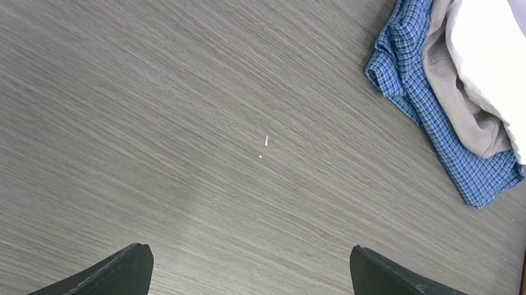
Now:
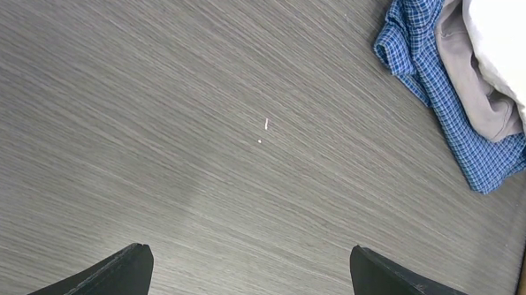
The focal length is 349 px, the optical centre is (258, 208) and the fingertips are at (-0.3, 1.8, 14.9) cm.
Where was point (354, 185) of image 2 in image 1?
[351, 198]
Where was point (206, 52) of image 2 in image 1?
[211, 77]
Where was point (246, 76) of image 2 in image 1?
[247, 98]
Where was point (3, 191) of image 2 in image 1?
[28, 198]
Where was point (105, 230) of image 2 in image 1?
[118, 236]
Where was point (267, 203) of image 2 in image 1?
[268, 214]
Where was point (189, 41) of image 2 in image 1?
[196, 67]
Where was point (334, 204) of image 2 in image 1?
[332, 216]
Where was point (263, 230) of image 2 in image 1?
[264, 239]
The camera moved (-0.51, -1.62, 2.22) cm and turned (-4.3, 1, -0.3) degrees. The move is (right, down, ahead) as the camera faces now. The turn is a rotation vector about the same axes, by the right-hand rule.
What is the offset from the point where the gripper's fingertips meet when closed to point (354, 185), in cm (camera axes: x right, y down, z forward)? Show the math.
In image 1: (351, 198)
Lens distortion: small
Without the rotation = (351, 198) rotated by (4.3, -1, 0.3) degrees = (345, 172)
Parallax in y = 172 - 185 = -13 px
Pixels from centre = 172 - 208 = -36 px
Depth = (focal length × move down - pixels from centre × move ahead) / parallax = (349 × (-1.62) - (-36) × 2.22) / (-13) = (-565.38 - (-79.92)) / (-13) = -485.46 / (-13) = 37.3 cm
Right of the camera = (x - centre x) × depth / focal length = (354 - 258) × 37.3 / 349 = 10.3 cm
Down from the camera = (y - centre y) × depth / focal length = (185 - 208) × 37.3 / 349 = -2.5 cm
Offset = (right, down, depth) - fingertips = (10.3, -2.5, 37.3) - (-0.3, 1.8, 14.9) = (10.6, -4.3, 22.4) cm
Would closing now pinch that exact spot? no
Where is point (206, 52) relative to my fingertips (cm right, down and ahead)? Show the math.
In image 1: (211, 77)
Lens distortion: small
Without the rotation = (211, 77) rotated by (4.3, -1, 0.3) degrees = (204, 46)
Parallax in y = 46 - 52 = -6 px, too small to triangulate
Depth by eye ≈ 29.1 cm
Right of the camera ≈ -4.4 cm
Down from the camera ≈ -13.2 cm
Offset = (right, down, depth) - fingertips = (-4.4, -13.2, 29.1) - (-0.3, 1.8, 14.9) = (-4.1, -15.0, 14.2) cm
Would closing now pinch that exact spot? no
